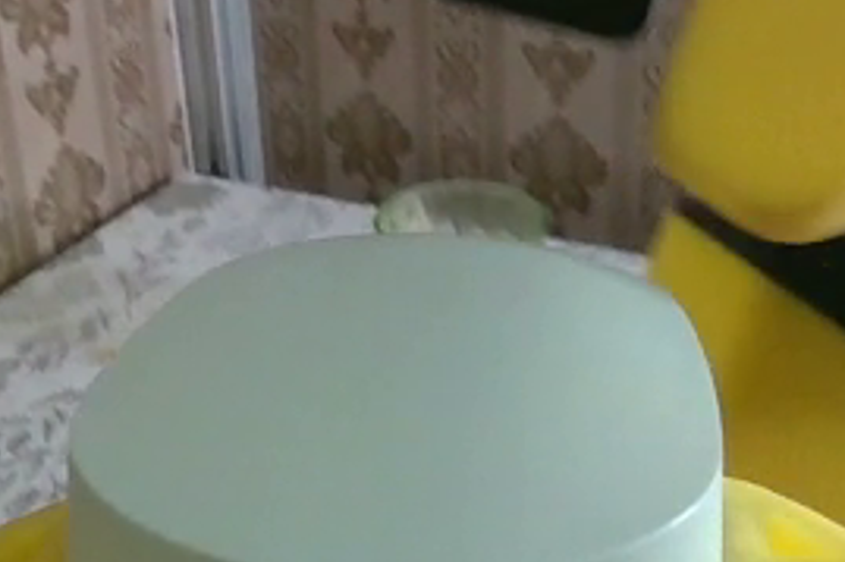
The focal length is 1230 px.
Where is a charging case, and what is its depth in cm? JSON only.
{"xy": [397, 525], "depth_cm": 5.8}
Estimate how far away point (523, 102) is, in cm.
80.4
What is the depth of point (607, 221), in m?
0.81
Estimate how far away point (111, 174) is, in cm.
83.6
